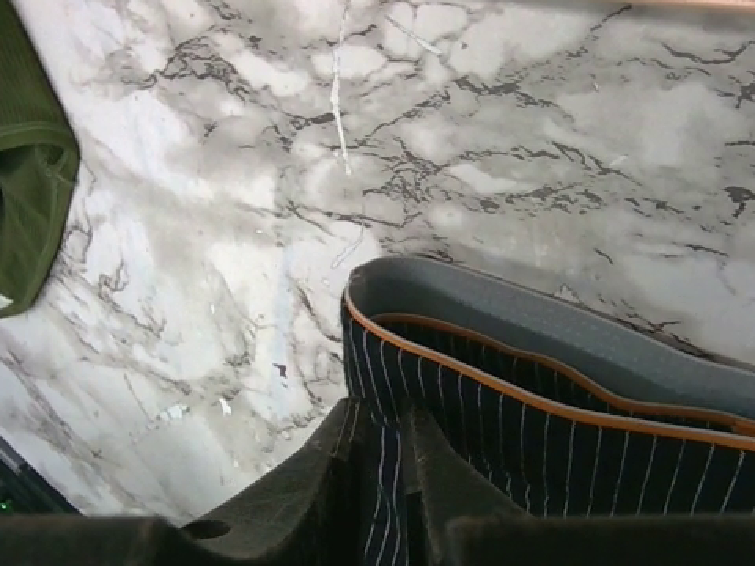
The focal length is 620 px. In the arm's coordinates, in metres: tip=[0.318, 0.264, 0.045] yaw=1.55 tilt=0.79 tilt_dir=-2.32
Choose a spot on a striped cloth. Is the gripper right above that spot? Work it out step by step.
Striped cloth: at (574, 452)
Going straight down, the gripper lands at: (391, 409)
Offset right in the image ~ 0.044 m
Offset up in the image ~ 0.000 m
Image right, in the arm's axes = (cos(yaw), sin(yaw)) = (cos(1.55), sin(1.55)) = (0.021, 1.000)
Image up, in the arm's axes = (-sin(yaw), cos(yaw)) = (-1.000, 0.021)
Move = offset right * image right + offset up * image up = 0.044 * (0.021, 1.000) + 0.000 * (-1.000, 0.021) = (0.001, 0.044) m
Goal = tip + move = (0.318, 0.264) + (0.001, 0.044) = (0.319, 0.308) m
Distance to move = sqrt(0.001**2 + 0.044**2) = 0.044 m
Lined up (within 0.02 m)? 0.044 >= 0.02, so no
